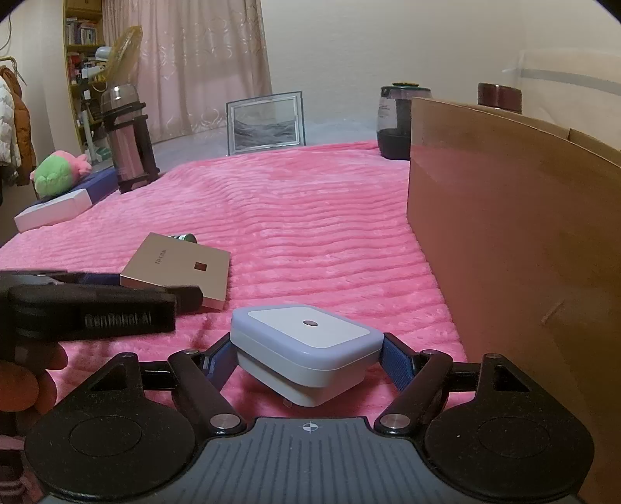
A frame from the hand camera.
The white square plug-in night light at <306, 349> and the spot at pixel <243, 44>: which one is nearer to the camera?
The white square plug-in night light at <306, 349>.
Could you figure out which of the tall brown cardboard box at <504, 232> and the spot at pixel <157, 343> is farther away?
The spot at pixel <157, 343>.
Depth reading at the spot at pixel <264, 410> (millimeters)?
137 mm.
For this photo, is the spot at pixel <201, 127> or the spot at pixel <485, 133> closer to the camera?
The spot at pixel <485, 133>.
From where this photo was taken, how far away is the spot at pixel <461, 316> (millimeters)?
155 mm.
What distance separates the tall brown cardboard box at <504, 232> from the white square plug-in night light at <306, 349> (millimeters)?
94 mm.
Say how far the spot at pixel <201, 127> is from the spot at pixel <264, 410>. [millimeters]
2164 mm.
